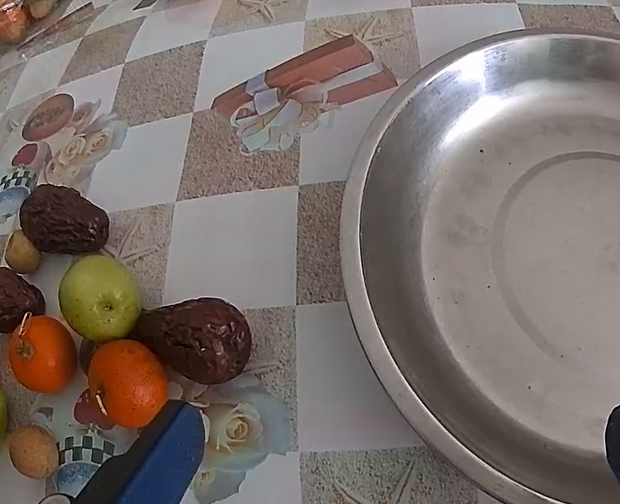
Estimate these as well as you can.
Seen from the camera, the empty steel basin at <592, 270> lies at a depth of 18 cm.
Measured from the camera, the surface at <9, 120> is 33 cm away.
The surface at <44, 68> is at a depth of 35 cm.
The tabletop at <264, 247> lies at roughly 22 cm from the camera.
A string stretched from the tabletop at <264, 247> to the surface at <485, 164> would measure 11 cm.
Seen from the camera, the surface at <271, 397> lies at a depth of 19 cm.
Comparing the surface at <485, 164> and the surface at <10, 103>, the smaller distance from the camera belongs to the surface at <485, 164>.
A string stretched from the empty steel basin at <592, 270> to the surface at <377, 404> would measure 11 cm.
